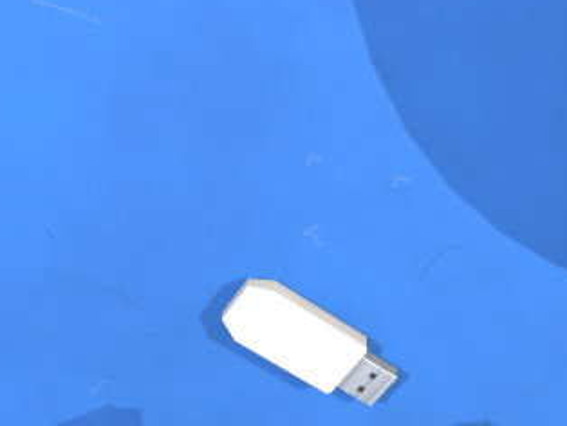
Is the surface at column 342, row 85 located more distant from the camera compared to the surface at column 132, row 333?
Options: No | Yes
No
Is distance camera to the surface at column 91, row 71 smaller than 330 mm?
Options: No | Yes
Yes
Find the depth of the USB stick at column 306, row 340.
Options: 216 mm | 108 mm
216 mm
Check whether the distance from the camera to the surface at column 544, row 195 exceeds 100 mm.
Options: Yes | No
Yes
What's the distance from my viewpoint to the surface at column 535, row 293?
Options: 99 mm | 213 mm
213 mm
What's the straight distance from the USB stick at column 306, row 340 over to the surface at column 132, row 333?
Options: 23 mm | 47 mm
47 mm
